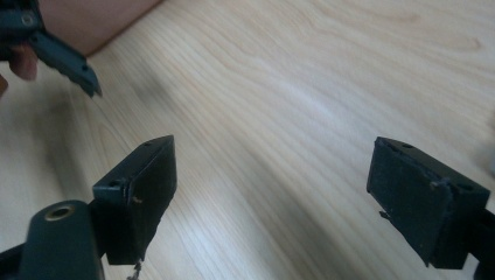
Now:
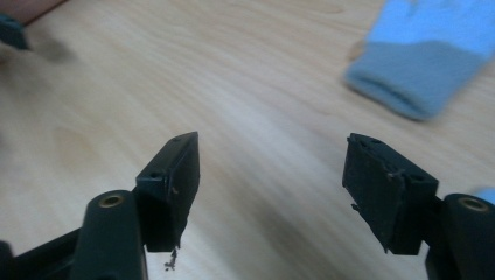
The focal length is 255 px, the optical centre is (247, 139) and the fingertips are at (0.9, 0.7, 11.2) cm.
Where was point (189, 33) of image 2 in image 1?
[268, 67]
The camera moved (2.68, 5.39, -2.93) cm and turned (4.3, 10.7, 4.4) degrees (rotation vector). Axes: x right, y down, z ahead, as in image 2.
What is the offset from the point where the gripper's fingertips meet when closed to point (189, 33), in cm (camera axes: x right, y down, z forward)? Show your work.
In image 1: (268, 67)
Lens distortion: small
With the camera's turn undone = (268, 67) rotated by (-4.3, -10.7, -4.4) degrees = (216, 88)
Shift in y = 88 - 33 = 55 px
Pixels from centre = 88 - 139 = -51 px
Depth = (focal length * move down - pixels from centre * move ahead) / shift = (255 * 5.39 - (-51) * (-2.93)) / 55 = (1374.45 - 149.43) / 55 = 1225.02 / 55 = 22.3 cm
Right of the camera: about -5.0 cm
Down from the camera: about -9.4 cm
Offset = (right, down, depth) - fingertips = (-5.0, -9.4, 22.3) - (0.9, 0.7, 11.2) = (-5.9, -10.1, 11.1) cm
Would closing now pinch that exact spot? no
